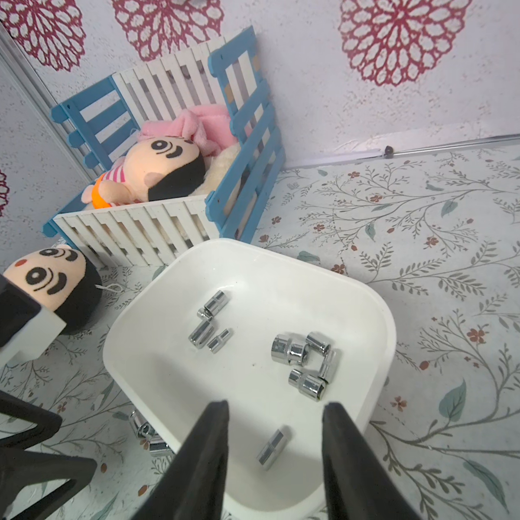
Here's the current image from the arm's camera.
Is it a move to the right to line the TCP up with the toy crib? no
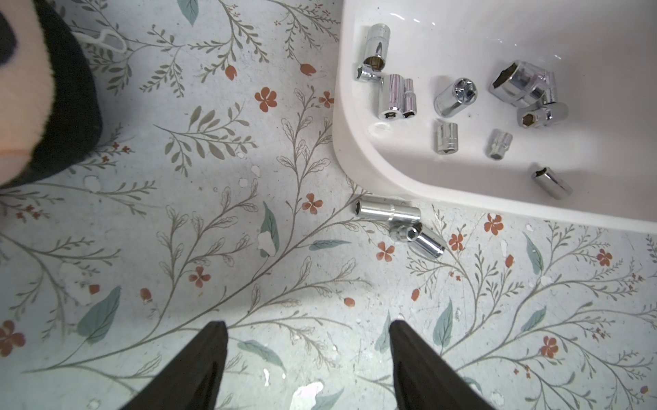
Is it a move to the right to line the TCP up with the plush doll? no
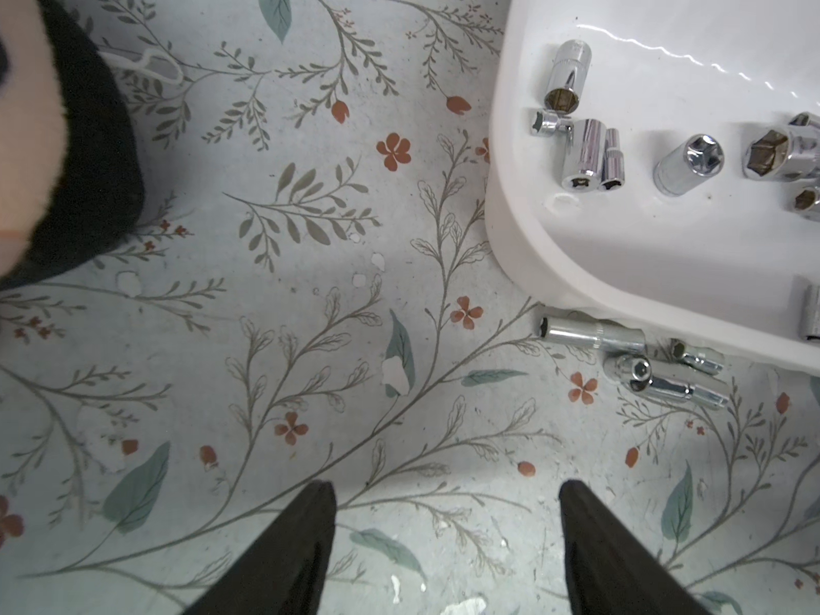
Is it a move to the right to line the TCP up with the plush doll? no
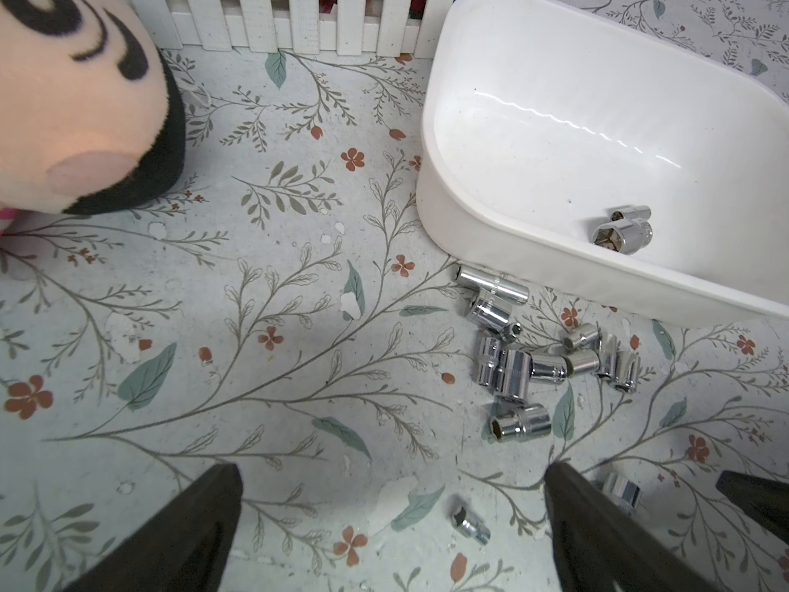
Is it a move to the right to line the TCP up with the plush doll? no
